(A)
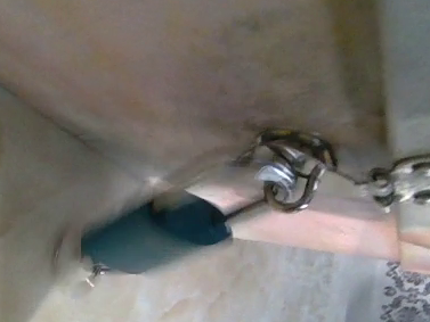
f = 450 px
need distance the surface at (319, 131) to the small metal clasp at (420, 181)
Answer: Around 1.8 centimeters.
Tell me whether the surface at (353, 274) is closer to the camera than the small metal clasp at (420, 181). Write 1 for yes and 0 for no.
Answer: 0
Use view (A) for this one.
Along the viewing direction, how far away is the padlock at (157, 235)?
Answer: Around 8.8 centimeters.
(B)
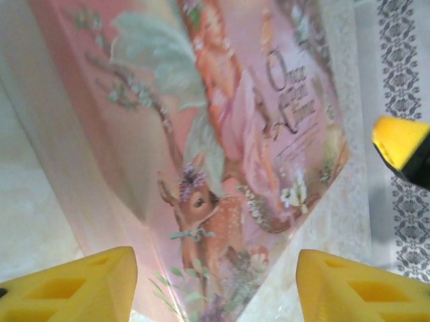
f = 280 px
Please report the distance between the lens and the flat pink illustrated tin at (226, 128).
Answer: Around 14.5 centimeters.
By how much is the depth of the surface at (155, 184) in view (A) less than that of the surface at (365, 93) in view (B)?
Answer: 56.8 centimeters.
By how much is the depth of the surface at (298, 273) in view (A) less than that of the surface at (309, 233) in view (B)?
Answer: 7.4 centimeters.
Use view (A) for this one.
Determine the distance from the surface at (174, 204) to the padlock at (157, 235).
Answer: Around 0.7 centimeters.
